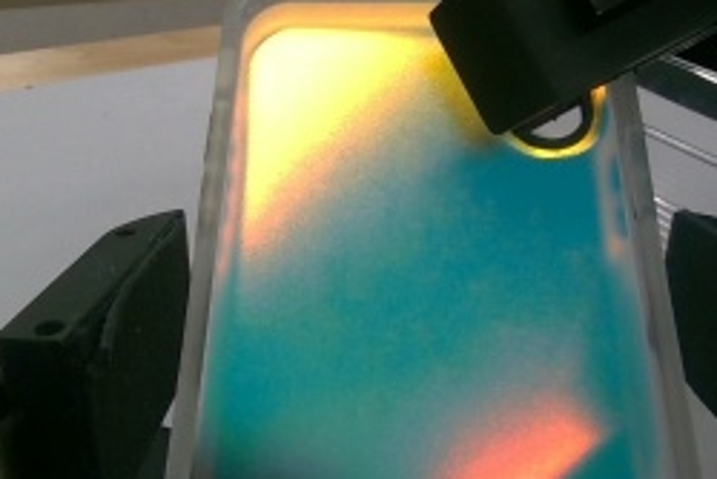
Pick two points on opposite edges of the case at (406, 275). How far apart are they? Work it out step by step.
Physical size ≈ 6.5 cm
Endpoints: (193, 275), (663, 275)
Size in the image = 663 − 193 = 470 px
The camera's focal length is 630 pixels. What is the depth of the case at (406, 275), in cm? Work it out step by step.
Distance = focal length × physical size / size in the image = 630 × 6.5 / 470 = 8.7 cm
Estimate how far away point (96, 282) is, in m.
0.075
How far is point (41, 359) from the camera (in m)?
0.065
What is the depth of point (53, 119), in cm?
33.5
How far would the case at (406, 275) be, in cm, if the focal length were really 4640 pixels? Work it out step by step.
Distance = focal length × physical size / size in the image = 4640 × 6.5 / 470 = 64.2 cm
